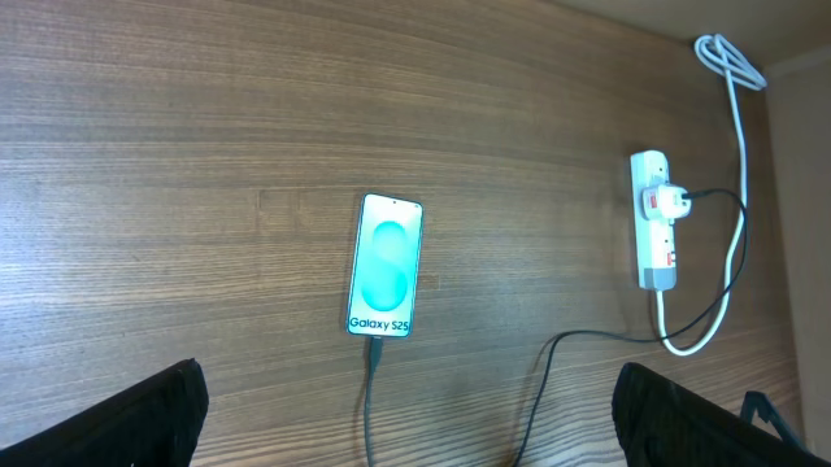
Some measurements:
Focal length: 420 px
**Question:** The phone at 387,244: left or right of the hand?
[1] left
[2] right
**Answer:** 1

**Question:** In the direction the gripper is pointing, how far off is the phone at 387,244?
[1] 194.9 cm
[2] 58.8 cm
[3] 32.3 cm
[4] 107.0 cm
**Answer:** 3

